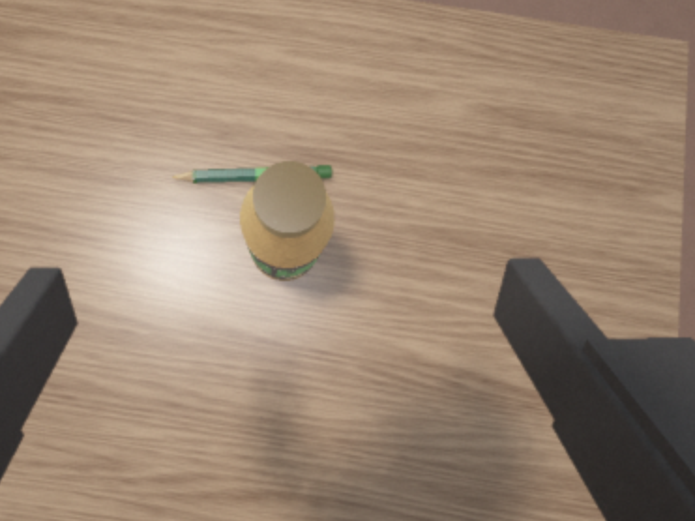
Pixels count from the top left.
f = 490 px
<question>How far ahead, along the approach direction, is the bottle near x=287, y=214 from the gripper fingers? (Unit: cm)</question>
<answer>8.2 cm.</answer>
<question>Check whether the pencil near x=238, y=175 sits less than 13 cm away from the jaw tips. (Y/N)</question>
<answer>N.</answer>
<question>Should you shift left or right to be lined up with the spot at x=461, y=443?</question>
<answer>Right.</answer>
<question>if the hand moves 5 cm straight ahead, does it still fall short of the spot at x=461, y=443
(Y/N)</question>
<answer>Y.</answer>
